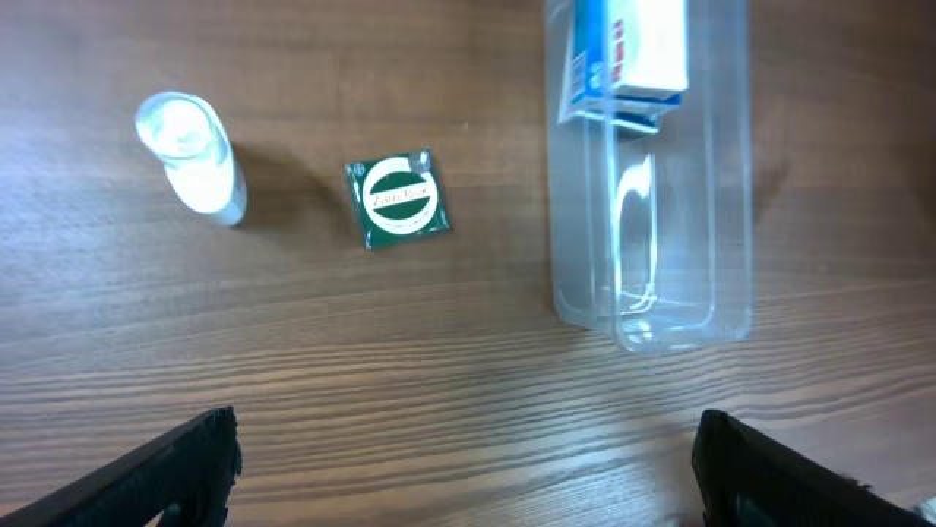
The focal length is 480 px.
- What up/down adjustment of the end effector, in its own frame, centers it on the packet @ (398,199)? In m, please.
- Move 0.039 m down.
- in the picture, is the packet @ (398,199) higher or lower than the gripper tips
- In the picture, the packet @ (398,199) appears higher than the gripper tips.
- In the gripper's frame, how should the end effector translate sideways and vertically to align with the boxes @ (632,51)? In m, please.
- You'd move 0.116 m right and 0.060 m up.
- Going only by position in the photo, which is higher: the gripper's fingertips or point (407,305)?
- Point (407,305) is higher in the photo.
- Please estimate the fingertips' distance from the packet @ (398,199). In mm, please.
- The gap is 273 mm.
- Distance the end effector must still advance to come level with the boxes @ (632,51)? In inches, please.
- About 11.7 in, forward only.
